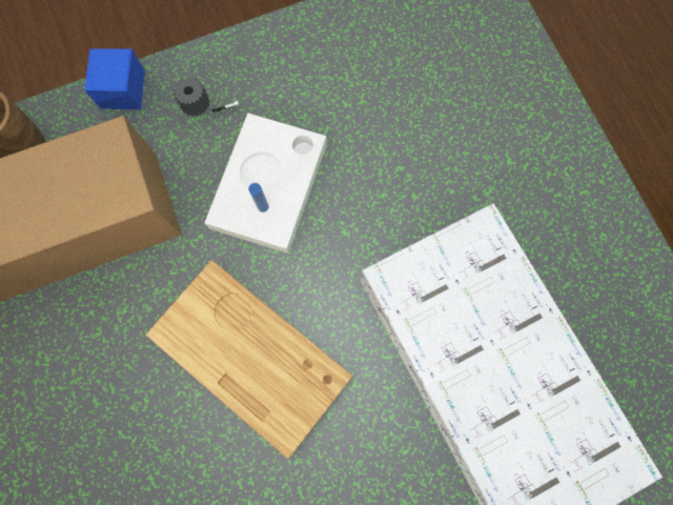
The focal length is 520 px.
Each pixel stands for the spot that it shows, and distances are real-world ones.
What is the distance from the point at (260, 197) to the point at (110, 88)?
0.177 meters
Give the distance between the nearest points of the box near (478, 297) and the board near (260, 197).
0.068 meters
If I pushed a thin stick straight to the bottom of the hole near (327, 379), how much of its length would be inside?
0.010 meters
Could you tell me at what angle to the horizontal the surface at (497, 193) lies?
0 deg
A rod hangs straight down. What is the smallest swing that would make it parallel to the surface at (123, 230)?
0 deg
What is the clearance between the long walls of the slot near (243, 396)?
0.010 meters
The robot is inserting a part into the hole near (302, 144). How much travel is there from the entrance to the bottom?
0.016 meters
